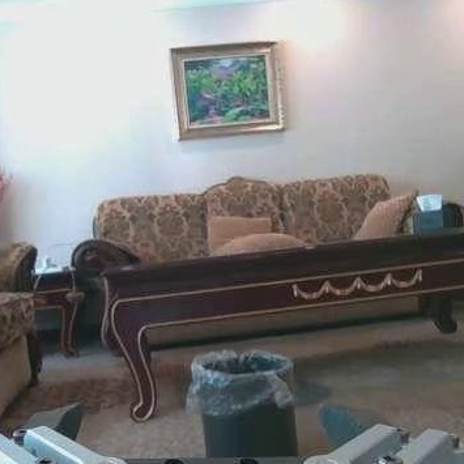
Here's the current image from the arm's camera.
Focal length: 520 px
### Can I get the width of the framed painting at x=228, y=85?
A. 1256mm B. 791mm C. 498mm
B.

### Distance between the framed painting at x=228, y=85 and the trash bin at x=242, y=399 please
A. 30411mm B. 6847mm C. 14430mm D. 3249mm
D.

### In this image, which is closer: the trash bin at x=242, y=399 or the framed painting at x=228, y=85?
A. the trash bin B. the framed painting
A.

